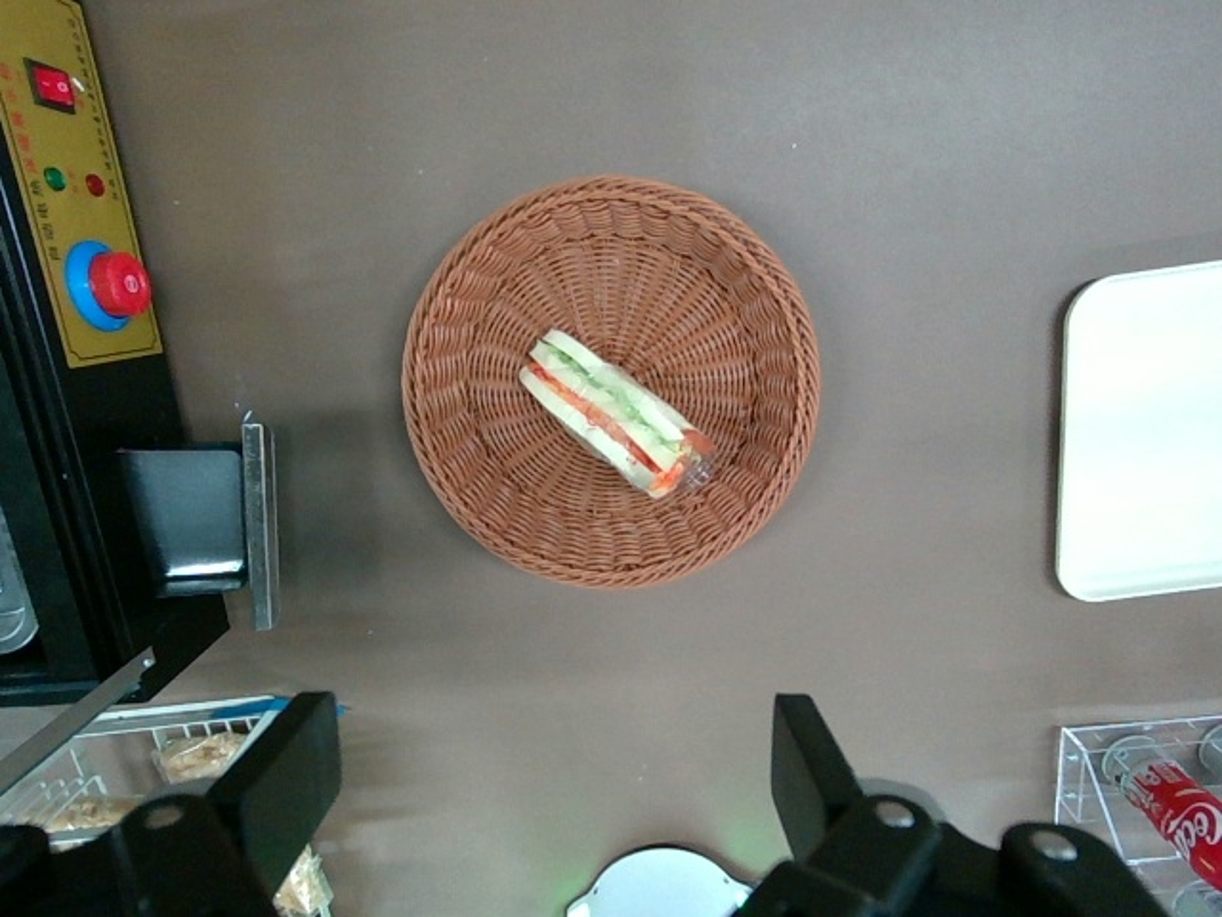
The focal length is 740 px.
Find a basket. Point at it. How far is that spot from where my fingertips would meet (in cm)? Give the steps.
Where the fingertips would meet: pixel (561, 705), depth ≈ 16.3 cm
Basket: pixel (478, 476), depth ≈ 56.8 cm
Forward = object depth - fingertip depth = 56.8 - 16.3 = 40.5 cm
Right of the fingertips ≈ -9.3 cm
Down from the fingertips ≈ -4.6 cm
Straight-line distance = √(forward² + right² + down²) = √(40.5² + (-9.3)² + (-4.6)²) = 41.8 cm
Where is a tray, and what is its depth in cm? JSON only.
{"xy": [1146, 430], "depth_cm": 57.4}
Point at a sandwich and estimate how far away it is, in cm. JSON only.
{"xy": [617, 411], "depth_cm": 48.1}
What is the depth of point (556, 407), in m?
0.510
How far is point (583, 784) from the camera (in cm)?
68.5
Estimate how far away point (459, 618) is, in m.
0.636
